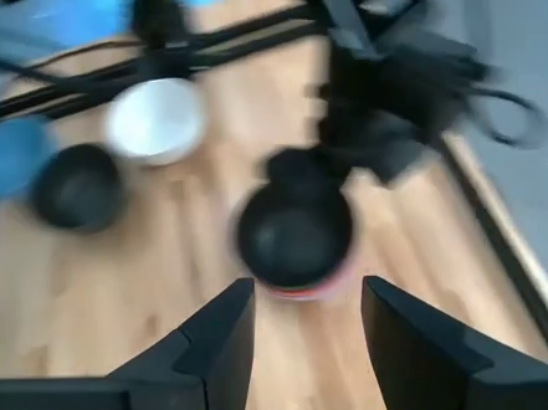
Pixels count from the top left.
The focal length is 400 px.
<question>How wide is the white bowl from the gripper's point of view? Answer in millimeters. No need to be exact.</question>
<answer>162 mm</answer>
